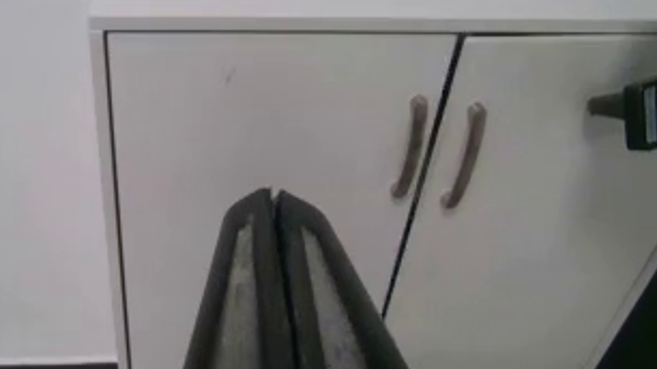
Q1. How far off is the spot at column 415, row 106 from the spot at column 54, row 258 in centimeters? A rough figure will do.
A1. Roughly 60 cm

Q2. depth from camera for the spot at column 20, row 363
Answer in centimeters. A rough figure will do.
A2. Roughly 104 cm

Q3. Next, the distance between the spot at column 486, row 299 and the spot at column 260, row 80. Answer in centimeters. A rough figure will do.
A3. Roughly 34 cm

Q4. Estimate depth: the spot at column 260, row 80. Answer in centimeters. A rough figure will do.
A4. Roughly 50 cm

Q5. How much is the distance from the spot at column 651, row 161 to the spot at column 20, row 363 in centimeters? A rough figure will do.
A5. Roughly 89 cm

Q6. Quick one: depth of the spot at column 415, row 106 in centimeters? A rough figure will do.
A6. Roughly 55 cm

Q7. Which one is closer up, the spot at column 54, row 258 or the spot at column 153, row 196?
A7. The spot at column 153, row 196

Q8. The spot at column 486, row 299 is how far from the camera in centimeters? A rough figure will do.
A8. Roughly 71 cm

